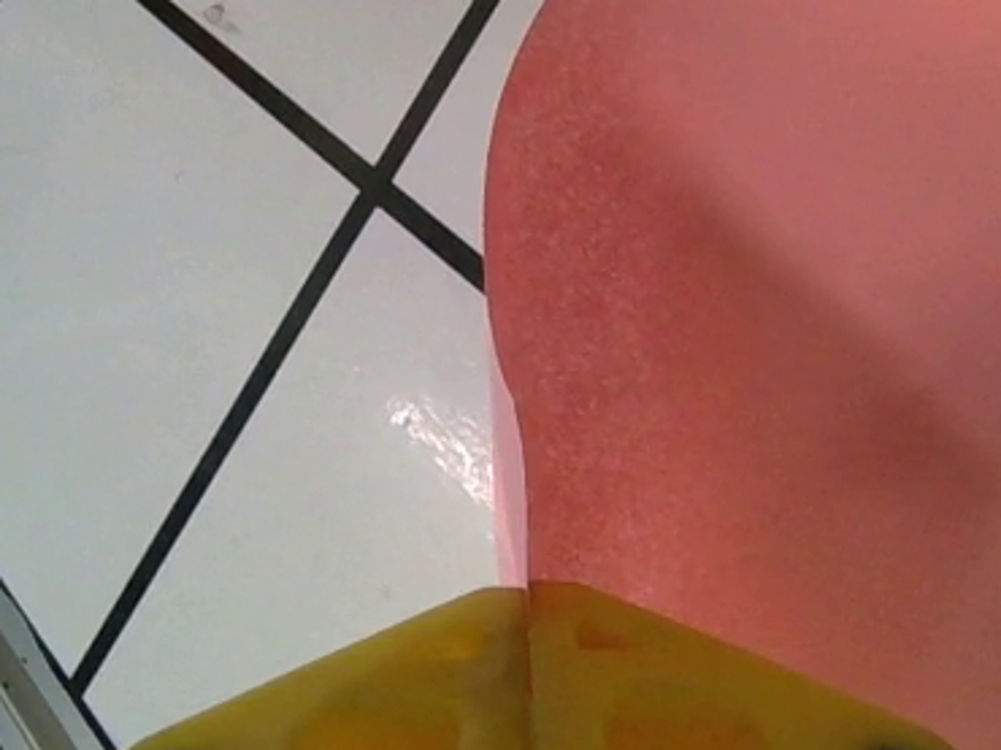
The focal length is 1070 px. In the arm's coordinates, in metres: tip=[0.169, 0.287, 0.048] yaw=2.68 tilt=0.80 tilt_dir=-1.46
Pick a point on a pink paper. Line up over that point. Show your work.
Pink paper: pixel (926, 204)
Going straight down, the gripper lands at: (679, 592)
Gap right in the picture: about 0.031 m
Gap up in the picture: about 0.042 m
Picture right, in the arm's axes = (cos(yaw), sin(yaw)) = (cos(2.68), sin(2.68)) = (-0.895, 0.445)
Picture up, in the arm's axes = (-sin(yaw), cos(yaw)) = (-0.445, -0.895)
Move = gap right * picture right + gap up * picture up = 0.031 * (-0.895, 0.445) + 0.042 * (-0.445, -0.895) = (-0.046, -0.024) m
Goal = tip + move = (0.169, 0.287) + (-0.046, -0.024) = (0.123, 0.263) m
Distance to move = sqrt((-0.046)^2 + (-0.024)^2) = 0.052 m
Lined up to begin with (within 0.02 m)? 0.052 >= 0.02, so no
